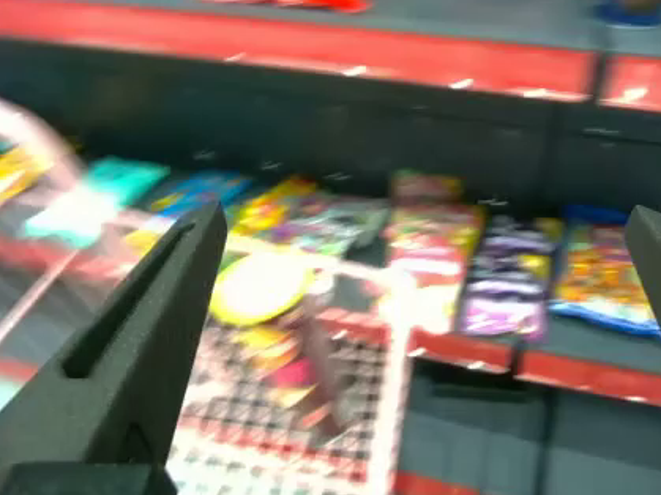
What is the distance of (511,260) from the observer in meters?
0.775

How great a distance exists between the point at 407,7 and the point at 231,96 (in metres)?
0.519

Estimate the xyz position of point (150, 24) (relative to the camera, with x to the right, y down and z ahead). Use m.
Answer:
(-0.185, -0.233, 0.555)

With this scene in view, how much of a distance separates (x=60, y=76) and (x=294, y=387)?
2.948ft

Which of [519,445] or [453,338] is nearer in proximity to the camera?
[453,338]

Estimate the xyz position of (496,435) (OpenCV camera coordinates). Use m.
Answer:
(0.336, 0.382, 1.001)

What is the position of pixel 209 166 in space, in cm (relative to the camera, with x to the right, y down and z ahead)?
(-24.2, -16.5, 107.8)

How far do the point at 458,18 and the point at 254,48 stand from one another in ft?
0.658

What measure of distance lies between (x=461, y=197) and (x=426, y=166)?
3.46 inches

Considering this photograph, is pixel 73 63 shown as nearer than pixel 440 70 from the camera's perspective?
No

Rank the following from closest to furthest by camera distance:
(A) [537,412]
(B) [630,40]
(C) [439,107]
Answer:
1. (B) [630,40]
2. (C) [439,107]
3. (A) [537,412]

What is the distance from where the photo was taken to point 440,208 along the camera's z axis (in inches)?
34.90

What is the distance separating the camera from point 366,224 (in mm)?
881

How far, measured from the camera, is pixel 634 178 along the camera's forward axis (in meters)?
0.769

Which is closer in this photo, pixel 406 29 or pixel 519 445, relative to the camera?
pixel 406 29

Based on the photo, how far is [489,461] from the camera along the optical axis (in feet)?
3.195

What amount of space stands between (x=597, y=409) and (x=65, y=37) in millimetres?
1095

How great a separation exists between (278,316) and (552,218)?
63.9 cm

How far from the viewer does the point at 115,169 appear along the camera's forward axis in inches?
41.29

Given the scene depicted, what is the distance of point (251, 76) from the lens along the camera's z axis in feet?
2.932

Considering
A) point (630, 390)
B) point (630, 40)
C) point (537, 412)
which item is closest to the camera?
point (630, 40)

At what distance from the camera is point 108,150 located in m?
1.148

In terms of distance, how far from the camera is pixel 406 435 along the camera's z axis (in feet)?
3.347
